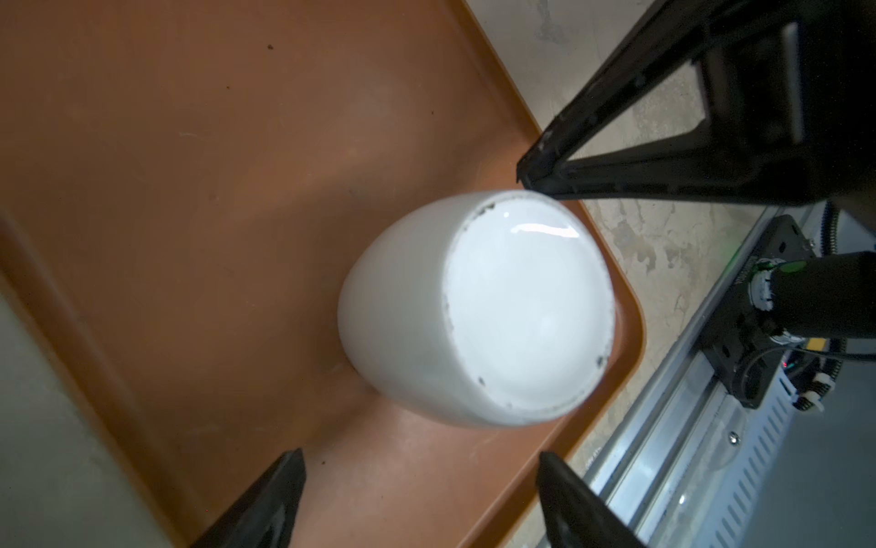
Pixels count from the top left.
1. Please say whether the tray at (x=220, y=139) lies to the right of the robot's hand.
No.
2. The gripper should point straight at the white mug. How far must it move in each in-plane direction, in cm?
1.4 cm right and 4.7 cm up.
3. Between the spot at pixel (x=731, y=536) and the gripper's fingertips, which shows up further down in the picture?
The spot at pixel (x=731, y=536).
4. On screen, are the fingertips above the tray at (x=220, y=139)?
No.
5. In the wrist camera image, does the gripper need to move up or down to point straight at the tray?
Up.
